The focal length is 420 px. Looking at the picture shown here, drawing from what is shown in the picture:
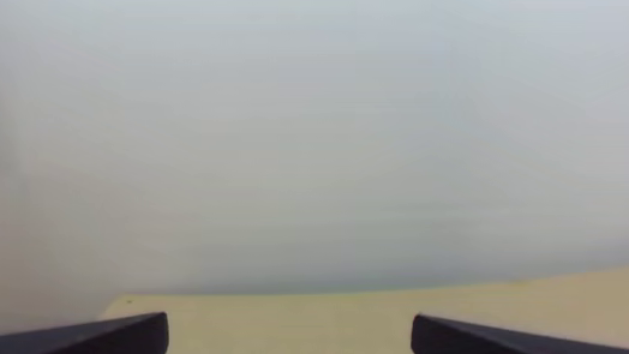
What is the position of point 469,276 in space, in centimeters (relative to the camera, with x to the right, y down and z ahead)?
(25.2, 15.5, 62.0)

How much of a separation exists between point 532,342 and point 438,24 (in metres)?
0.582

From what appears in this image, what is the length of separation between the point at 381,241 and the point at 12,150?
1.930ft

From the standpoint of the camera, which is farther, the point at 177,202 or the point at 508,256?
the point at 508,256

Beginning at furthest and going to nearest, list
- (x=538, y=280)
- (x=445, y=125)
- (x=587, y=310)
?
1. (x=445, y=125)
2. (x=538, y=280)
3. (x=587, y=310)

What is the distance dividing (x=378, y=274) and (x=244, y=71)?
0.350 meters

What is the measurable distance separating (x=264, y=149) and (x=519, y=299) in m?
0.388

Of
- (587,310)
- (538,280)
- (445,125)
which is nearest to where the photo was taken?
(587,310)

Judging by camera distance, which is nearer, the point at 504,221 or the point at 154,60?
the point at 154,60

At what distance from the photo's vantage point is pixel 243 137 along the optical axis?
0.559 m

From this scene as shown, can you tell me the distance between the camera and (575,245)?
0.642 metres

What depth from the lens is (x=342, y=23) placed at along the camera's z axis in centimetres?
55.3

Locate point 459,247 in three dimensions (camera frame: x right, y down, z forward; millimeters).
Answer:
(227, 106, 613)

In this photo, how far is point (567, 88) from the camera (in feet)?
1.979

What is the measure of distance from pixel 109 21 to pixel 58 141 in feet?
0.632

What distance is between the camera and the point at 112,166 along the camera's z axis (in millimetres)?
542

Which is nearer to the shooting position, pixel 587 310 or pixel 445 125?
pixel 587 310

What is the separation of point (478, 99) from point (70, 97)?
605 millimetres

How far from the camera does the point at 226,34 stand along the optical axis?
0.539 meters

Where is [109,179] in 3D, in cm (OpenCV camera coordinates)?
(-29.3, -0.2, 54.4)

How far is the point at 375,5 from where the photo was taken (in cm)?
55.4

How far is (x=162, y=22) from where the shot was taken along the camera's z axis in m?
0.527

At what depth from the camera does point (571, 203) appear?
631 mm
